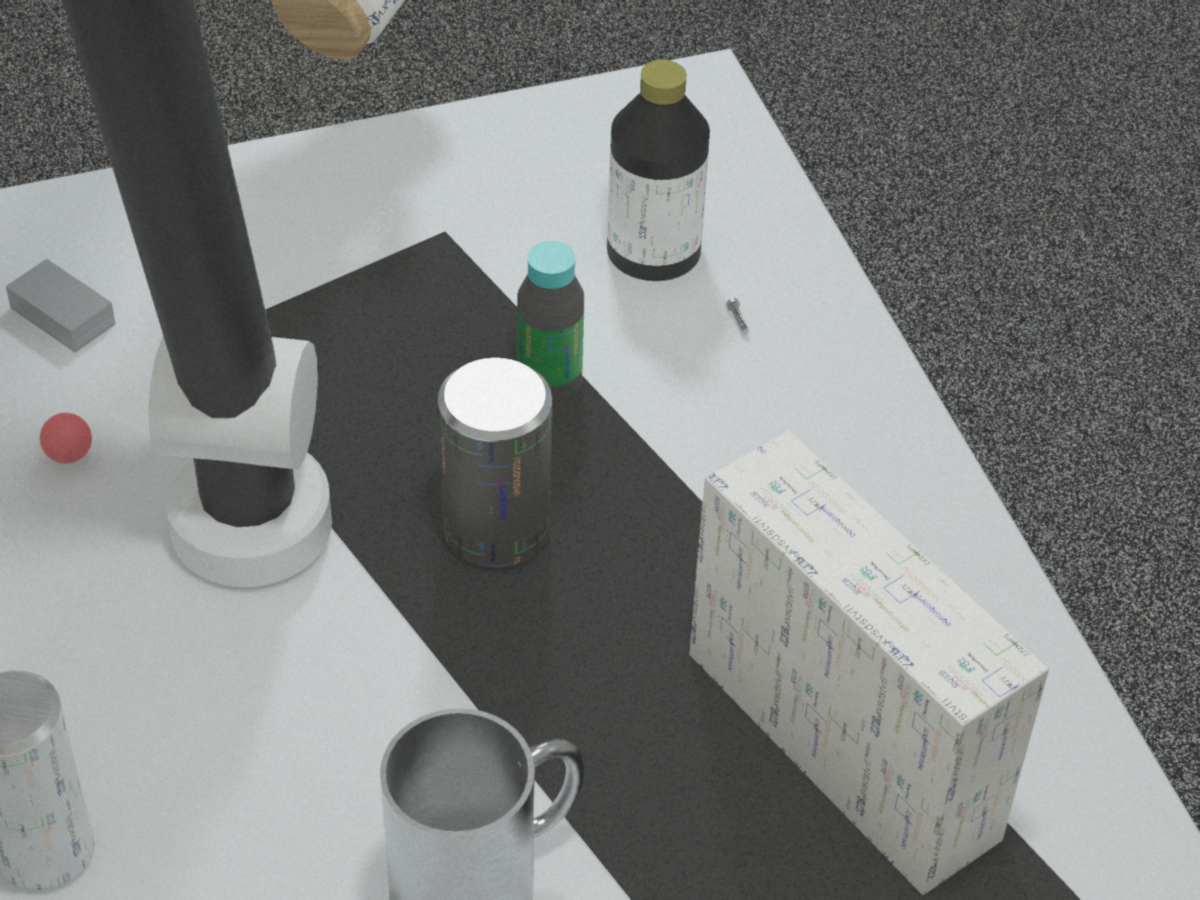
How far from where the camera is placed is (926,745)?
118.8cm

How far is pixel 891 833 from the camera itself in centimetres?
126.2

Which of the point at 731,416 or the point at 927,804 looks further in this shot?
the point at 731,416

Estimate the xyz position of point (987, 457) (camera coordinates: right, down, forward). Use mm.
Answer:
(416, 8, 2496)

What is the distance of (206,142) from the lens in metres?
1.112

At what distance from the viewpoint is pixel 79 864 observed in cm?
125.3

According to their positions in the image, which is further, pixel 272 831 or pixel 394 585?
pixel 394 585

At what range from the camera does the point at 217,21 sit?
297.8 cm

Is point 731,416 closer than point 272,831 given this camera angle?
No

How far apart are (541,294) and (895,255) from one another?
4.343 ft

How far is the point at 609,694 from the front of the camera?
1.352 metres

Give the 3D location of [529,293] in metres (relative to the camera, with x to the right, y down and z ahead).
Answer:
(-0.044, -0.098, 1.453)

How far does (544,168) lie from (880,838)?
0.605 m

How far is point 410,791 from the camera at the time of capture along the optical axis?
1233mm

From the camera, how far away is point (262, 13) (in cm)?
299.2

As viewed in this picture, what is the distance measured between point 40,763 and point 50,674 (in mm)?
185

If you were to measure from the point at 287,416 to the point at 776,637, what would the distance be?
0.300 meters

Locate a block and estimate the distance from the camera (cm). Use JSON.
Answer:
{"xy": [60, 305], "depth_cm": 153.3}
